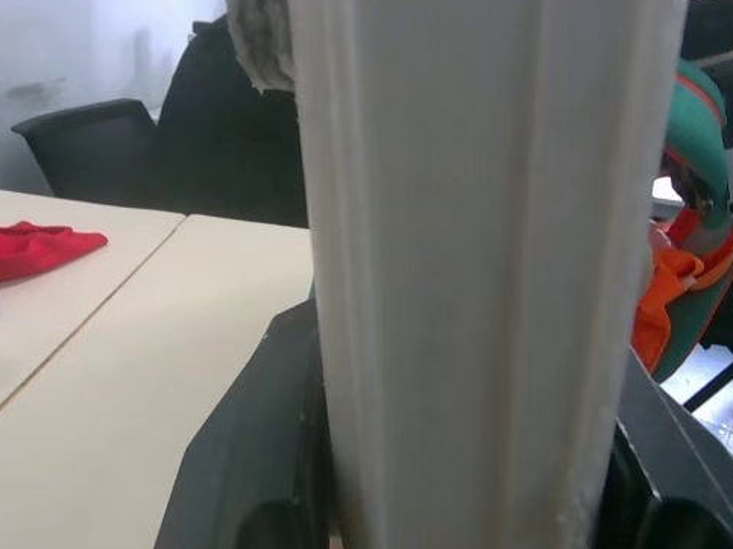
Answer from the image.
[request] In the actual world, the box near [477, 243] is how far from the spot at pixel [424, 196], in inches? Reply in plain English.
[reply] The box near [477, 243] and the spot at pixel [424, 196] sit about 0.3 inches from each other.
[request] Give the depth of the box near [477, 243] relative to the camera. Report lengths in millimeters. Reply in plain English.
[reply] Measured from the camera, the box near [477, 243] is 57 millimeters away.
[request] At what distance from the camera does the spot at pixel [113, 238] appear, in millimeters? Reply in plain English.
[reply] The depth of the spot at pixel [113, 238] is 583 millimeters.
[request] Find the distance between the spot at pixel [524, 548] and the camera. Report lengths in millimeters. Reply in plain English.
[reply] The distance between the lens and the spot at pixel [524, 548] is 64 millimeters.
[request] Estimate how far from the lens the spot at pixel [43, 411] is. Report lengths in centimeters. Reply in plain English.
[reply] The spot at pixel [43, 411] sits 35.5 centimeters from the camera.
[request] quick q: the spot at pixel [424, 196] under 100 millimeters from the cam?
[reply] yes
